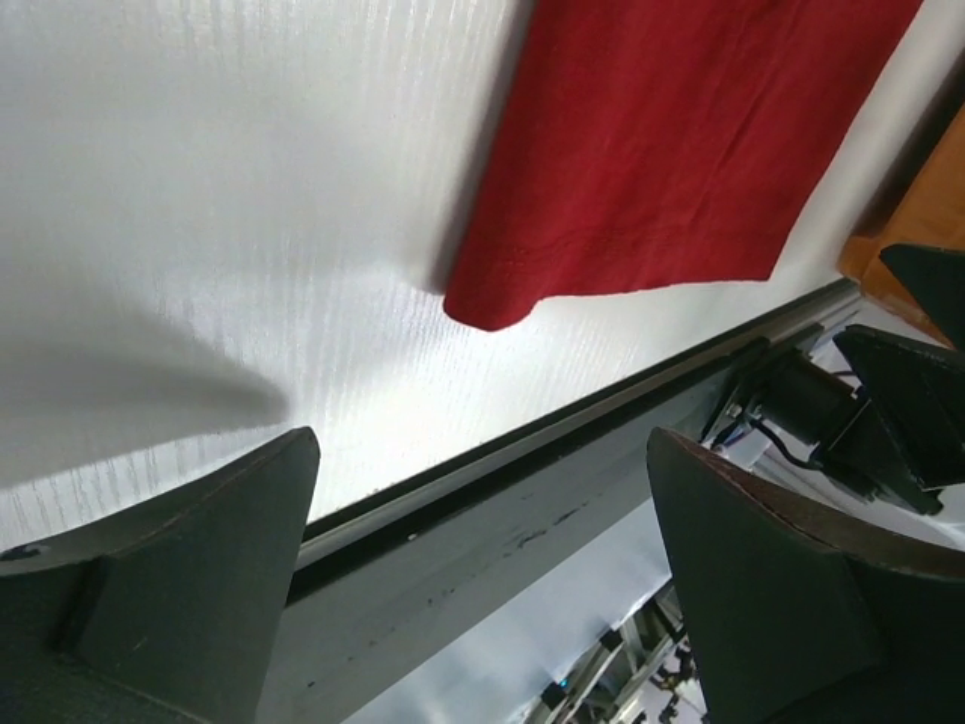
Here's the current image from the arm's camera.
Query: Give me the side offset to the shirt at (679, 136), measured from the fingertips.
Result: It comes to 2.4 inches to the right.
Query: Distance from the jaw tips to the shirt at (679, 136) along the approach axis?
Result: The shirt at (679, 136): 3.6 inches.
